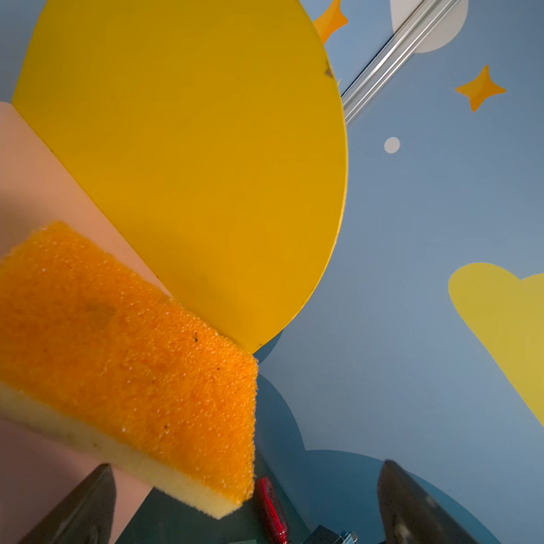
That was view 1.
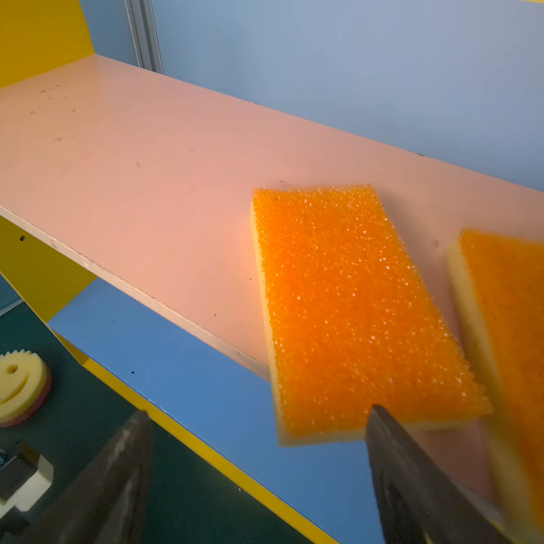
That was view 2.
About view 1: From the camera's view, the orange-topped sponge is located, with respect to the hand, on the left.
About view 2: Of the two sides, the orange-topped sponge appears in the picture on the right.
